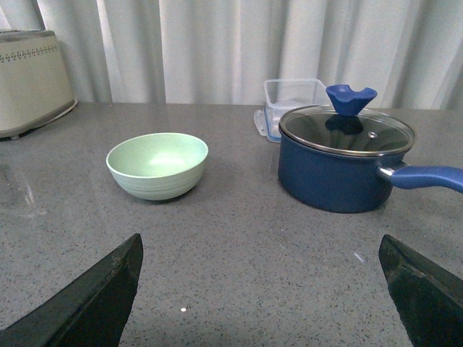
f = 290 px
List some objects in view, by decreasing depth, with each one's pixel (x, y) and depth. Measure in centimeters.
clear plastic container: [282, 95], 74.3 cm
white curtain: [410, 52], 72.0 cm
beige toaster: [36, 90], 60.5 cm
light green bowl: [158, 166], 44.9 cm
blue pot with lid: [344, 156], 32.2 cm

